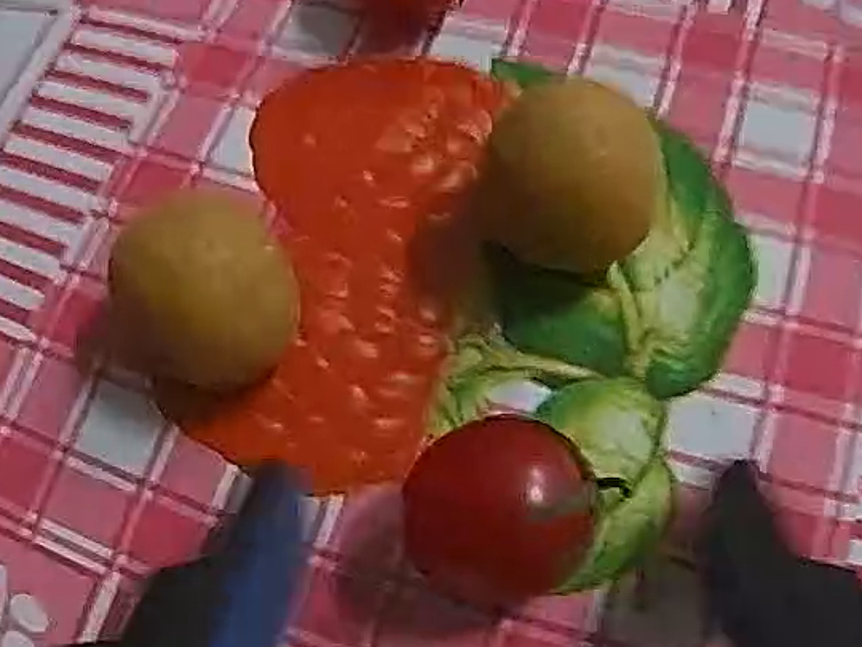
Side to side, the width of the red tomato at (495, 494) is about 0.022 m.
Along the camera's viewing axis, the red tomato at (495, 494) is 0.109 m out.
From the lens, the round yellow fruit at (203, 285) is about 0.122 m away.
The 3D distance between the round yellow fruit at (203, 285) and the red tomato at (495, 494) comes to 0.046 m.
